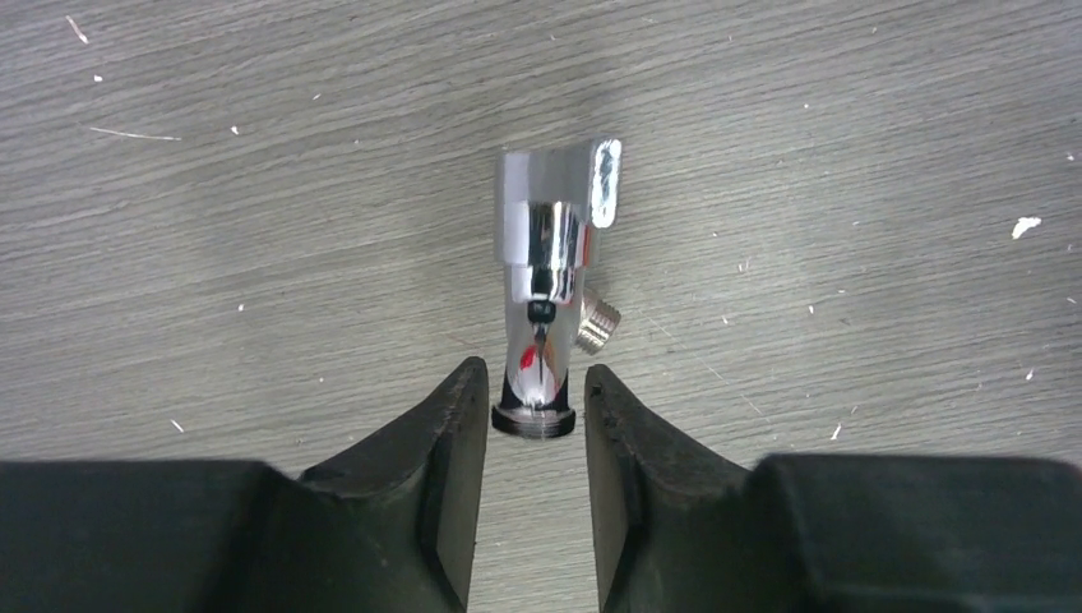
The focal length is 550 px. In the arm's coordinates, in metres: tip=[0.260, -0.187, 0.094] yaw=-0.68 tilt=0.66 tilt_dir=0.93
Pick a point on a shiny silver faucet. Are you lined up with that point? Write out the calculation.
Shiny silver faucet: pixel (558, 184)
Going straight down, the gripper lands at: (531, 376)
Error right in the image ≈ 0.007 m
Error up in the image ≈ 0.050 m
Image right, in the arm's axes = (cos(yaw), sin(yaw)) = (cos(-0.68), sin(-0.68)) = (0.778, -0.629)
Image up, in the arm's axes = (-sin(yaw), cos(yaw)) = (0.629, 0.778)
Move = error right × image right + error up × image up = 0.007 × (0.778, -0.629) + 0.050 × (0.629, 0.778) = (0.037, 0.034) m
Goal = tip + move = (0.260, -0.187) + (0.037, 0.034) = (0.297, -0.153) m
Distance to move = √(0.037² + 0.034²) = 0.050 m
Lined up (within 0.02 m)? 0.050 ≥ 0.02, so no
